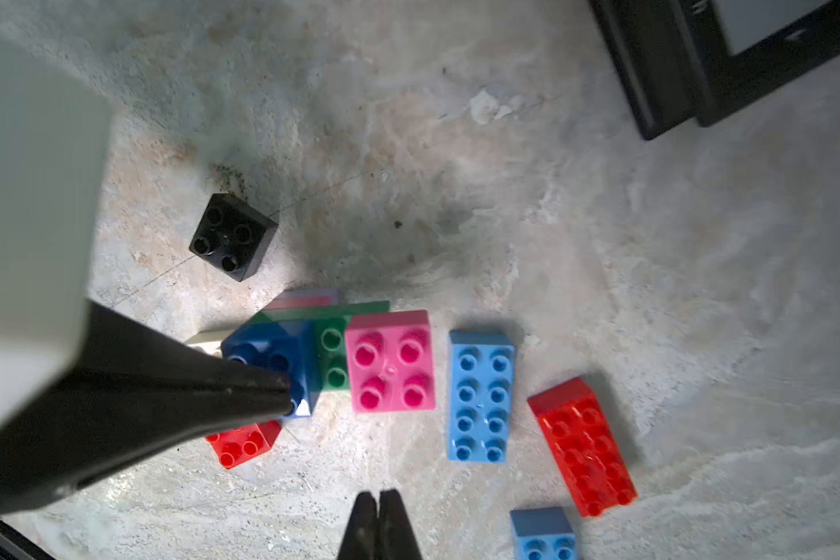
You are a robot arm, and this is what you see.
1. What's the sideways correction so the jaws line up with the light blue square brick located at (484, 354)?
(A) right by 5.7 centimeters
(B) left by 5.7 centimeters
(A) right by 5.7 centimeters
2. How far does the hand need to go straight ahead to be even with the light blue square brick located at (484, 354)?
(A) 6.4 centimeters
(B) 16.1 centimeters
(C) 4.0 centimeters
(D) 10.2 centimeters
(D) 10.2 centimeters
3. Q: fingertip offset to the pink square brick located at (387, 340) in gripper frame?
right by 0.5 centimeters, up by 1.0 centimeters and forward by 5.5 centimeters
